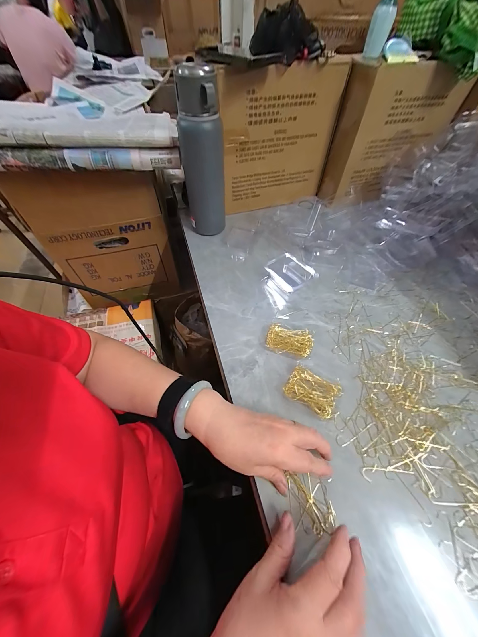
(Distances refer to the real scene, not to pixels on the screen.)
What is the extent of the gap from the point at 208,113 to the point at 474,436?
2.062 feet

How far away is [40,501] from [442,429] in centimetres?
43.5

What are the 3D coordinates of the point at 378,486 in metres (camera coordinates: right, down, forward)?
(0.165, 0.197, 0.269)

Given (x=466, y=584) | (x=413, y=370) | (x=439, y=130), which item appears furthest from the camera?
(x=439, y=130)

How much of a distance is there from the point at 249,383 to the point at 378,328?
0.252 metres

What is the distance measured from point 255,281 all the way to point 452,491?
1.337ft

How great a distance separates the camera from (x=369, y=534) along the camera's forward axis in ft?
0.802

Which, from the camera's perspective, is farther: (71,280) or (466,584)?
(71,280)

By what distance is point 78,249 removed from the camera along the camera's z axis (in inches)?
25.23

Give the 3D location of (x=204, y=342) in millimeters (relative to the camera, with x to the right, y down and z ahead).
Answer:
(-114, 77, 748)

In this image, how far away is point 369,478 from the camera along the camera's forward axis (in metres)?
0.273

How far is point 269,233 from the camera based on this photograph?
564mm

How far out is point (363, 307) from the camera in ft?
1.422

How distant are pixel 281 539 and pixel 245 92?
691 millimetres

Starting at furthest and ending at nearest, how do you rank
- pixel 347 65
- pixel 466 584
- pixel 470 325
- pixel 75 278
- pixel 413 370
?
1. pixel 75 278
2. pixel 347 65
3. pixel 470 325
4. pixel 413 370
5. pixel 466 584

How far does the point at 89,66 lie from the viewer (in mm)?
1105

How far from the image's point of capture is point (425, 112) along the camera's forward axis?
51.9 cm

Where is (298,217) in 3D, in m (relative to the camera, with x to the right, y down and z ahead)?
(0.153, -0.260, 0.589)

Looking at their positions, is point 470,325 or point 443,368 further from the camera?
point 470,325

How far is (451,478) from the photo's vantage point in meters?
0.274

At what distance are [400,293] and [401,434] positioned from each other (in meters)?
0.279

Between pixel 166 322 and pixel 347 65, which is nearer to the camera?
pixel 347 65

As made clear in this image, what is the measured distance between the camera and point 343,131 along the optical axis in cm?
53.3
